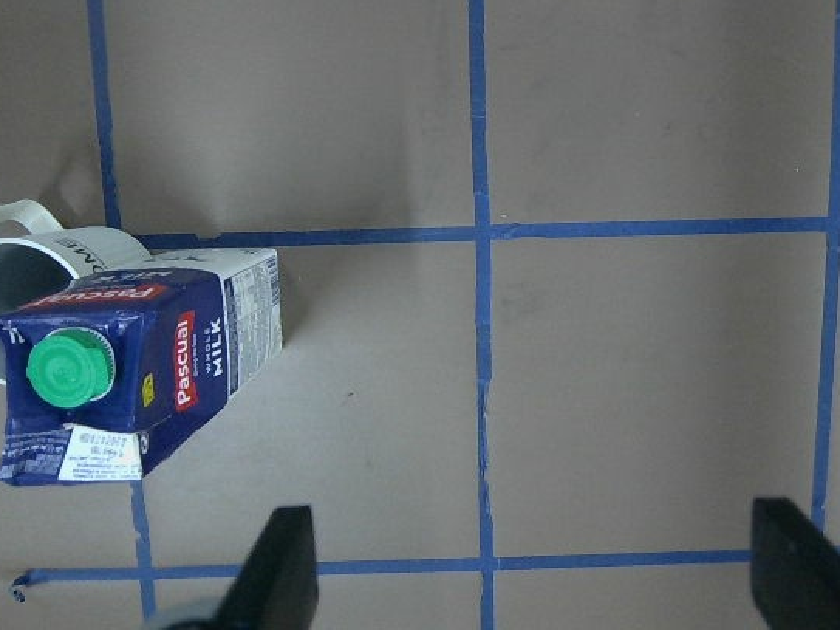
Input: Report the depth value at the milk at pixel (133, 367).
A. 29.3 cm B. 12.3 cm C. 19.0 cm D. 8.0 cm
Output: A. 29.3 cm
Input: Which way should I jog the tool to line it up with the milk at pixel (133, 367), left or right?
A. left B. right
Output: A. left
